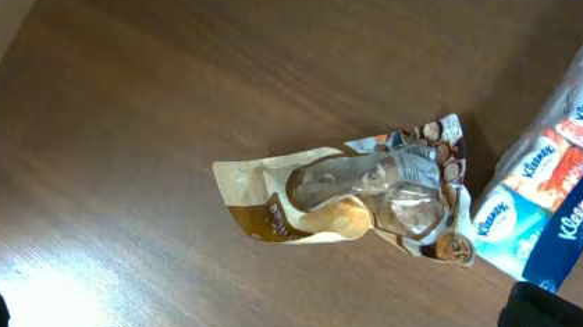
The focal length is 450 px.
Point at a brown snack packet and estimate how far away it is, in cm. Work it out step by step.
Location: (324, 194)
Endpoints: (246, 232), (465, 188)
Span in the image = √((465 − 246)² + (232 − 188)²) = 223 px
Physical span ≈ 18.1 cm
Depth = focal length × physical span ÷ span in the image = 450 × 18.1 ÷ 223 = 36.5 cm
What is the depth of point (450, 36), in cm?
41.9
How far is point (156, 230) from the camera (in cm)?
45.9
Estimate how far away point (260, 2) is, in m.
0.473
